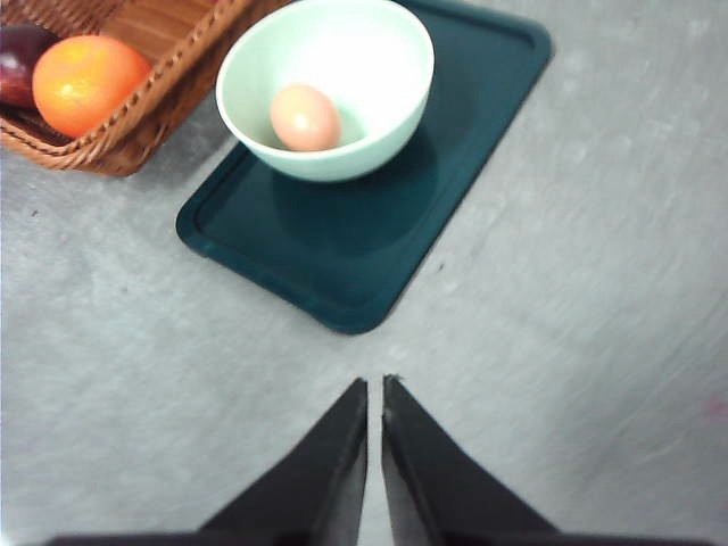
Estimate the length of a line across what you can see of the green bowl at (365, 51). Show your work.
Real size ≈ 12.2 cm
Opposite edges: (216, 91), (428, 91)
Size in the image = 428 - 216 = 212 px
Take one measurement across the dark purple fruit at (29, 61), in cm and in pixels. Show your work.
Real size ≈ 6.0 cm
Opposite edges: (29, 24), (29, 107)
Size in the image = 107 - 24 = 83 px
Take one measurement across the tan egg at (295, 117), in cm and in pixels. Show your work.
Real size ≈ 4.2 cm
Opposite edges: (271, 117), (338, 117)
Size in the image = 338 - 271 = 67 px
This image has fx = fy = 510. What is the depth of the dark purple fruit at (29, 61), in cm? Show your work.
Depth = focal length * real size / size in the image = 510 * 6.0 / 83 = 36.9 cm
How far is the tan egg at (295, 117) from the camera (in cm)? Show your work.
Depth = focal length * real size / size in the image = 510 * 4.2 / 67 = 32.0 cm
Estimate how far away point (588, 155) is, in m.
0.332
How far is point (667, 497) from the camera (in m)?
0.243
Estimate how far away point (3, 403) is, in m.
0.312
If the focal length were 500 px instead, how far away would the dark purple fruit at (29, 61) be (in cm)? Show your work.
Depth = focal length * real size / size in the image = 500 * 6.0 / 83 = 36.1 cm
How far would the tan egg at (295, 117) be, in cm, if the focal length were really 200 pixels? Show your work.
Depth = focal length * real size / size in the image = 200 * 4.2 / 67 = 12.5 cm
